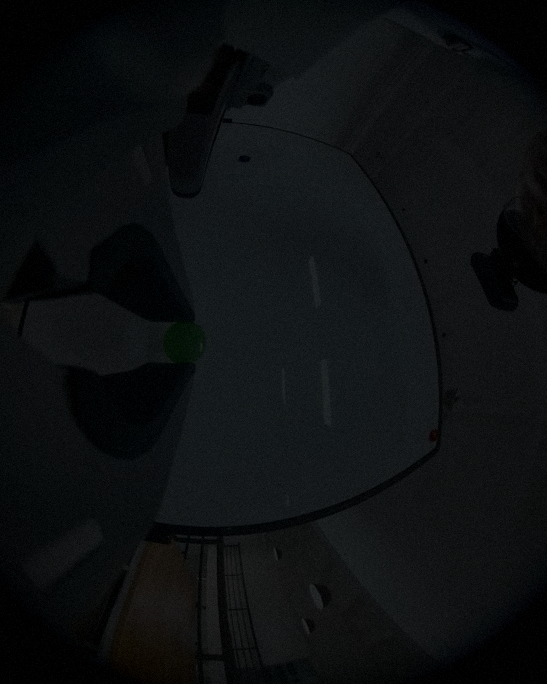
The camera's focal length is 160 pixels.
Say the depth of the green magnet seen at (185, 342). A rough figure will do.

103mm

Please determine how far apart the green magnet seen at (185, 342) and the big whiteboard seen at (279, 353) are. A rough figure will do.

113mm

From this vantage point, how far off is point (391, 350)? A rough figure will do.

238mm

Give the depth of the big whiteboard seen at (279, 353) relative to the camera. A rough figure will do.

193mm

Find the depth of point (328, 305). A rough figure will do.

221mm

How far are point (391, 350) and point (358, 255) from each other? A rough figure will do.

180mm

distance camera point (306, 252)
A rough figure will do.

230mm

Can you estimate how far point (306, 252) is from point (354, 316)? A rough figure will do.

124mm

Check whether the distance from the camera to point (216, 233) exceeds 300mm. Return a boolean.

false

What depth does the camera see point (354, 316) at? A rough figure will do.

229mm

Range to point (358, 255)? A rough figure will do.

258mm

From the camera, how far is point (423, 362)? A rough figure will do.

258mm

